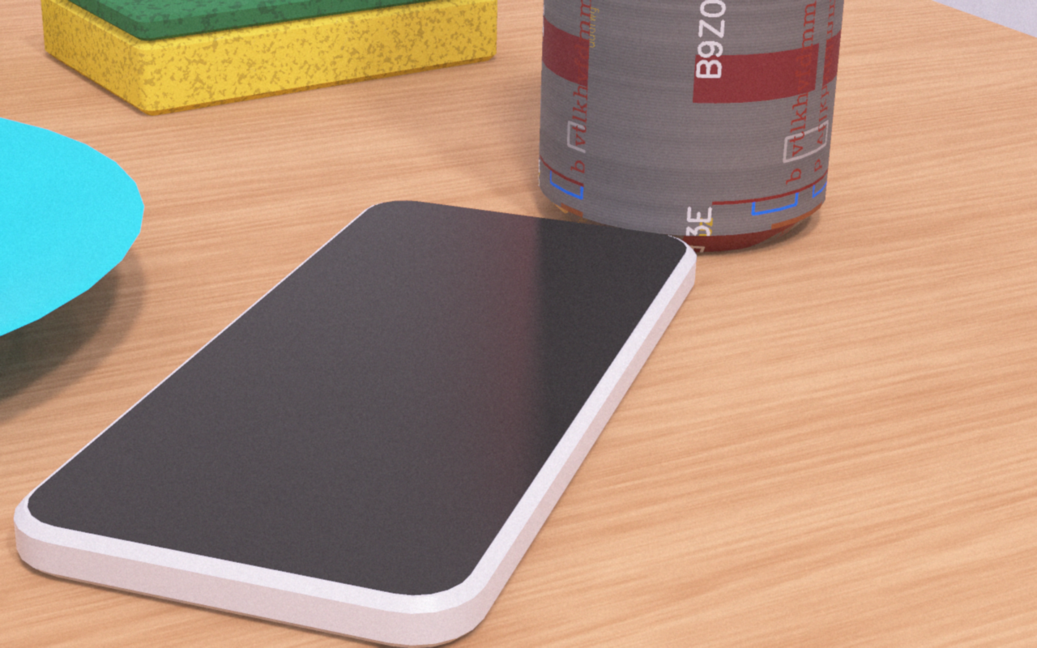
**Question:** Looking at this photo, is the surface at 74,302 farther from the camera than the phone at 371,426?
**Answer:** Yes.

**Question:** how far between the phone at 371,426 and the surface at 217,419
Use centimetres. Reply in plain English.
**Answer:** I'd say 2.5 centimetres.

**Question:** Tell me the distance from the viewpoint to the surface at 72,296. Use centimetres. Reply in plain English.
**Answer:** Depth: 30.6 centimetres.

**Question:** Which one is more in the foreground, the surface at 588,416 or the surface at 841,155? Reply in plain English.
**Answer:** The surface at 588,416, I think.

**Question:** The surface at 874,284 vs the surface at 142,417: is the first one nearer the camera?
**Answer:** No.

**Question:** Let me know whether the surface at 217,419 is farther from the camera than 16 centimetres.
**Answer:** Yes.

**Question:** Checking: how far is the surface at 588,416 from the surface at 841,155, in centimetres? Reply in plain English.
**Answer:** Around 17.3 centimetres, point to point.

